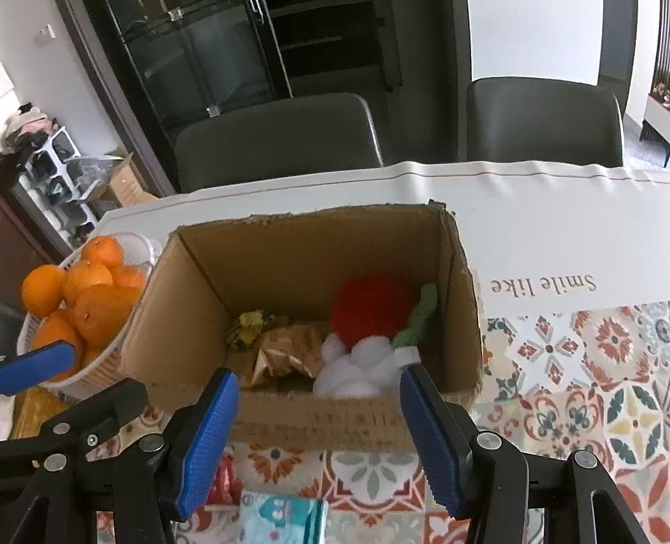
Compared with the spot at (530, 327), the spot at (280, 21) is farther from the lens by 212.3 cm.
From the lens, the spot at (451, 336) is about 25.6 cm away.
Of the spot at (154, 209) and the spot at (417, 183), nearest the camera position is the spot at (417, 183).
In this image, the depth of the spot at (544, 275) is roughly 36.2 cm.
The spot at (382, 462) is at a depth of 27.0 cm.
The actual distance between the spot at (544, 275) and the spot at (451, 336) is close to 19.7 cm.
